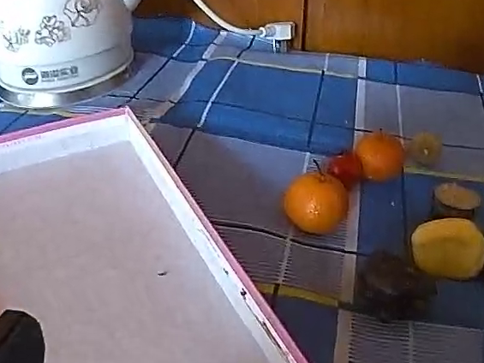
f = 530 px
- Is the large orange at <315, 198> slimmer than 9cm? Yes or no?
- Yes.
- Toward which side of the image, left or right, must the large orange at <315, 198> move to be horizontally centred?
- Left.
